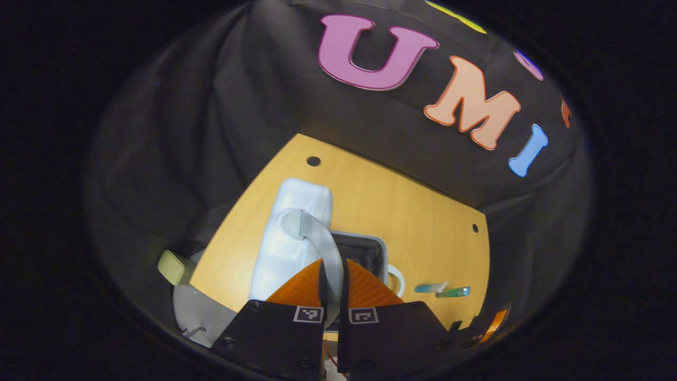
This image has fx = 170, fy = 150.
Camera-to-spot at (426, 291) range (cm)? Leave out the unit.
36.9
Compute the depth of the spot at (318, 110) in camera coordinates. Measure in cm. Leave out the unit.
53.3
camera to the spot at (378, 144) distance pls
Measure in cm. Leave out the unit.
59.4
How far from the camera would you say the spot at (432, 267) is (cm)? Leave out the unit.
47.4
